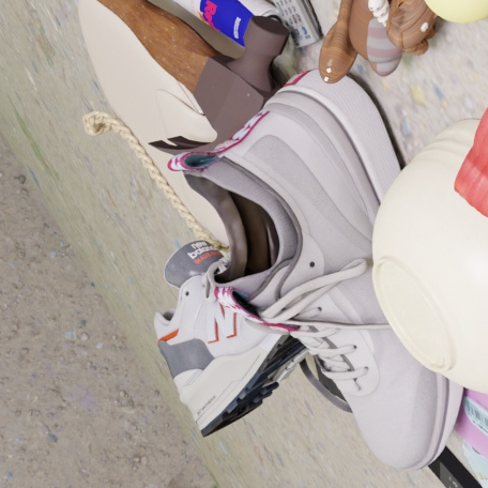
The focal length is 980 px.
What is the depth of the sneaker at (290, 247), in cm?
59.5
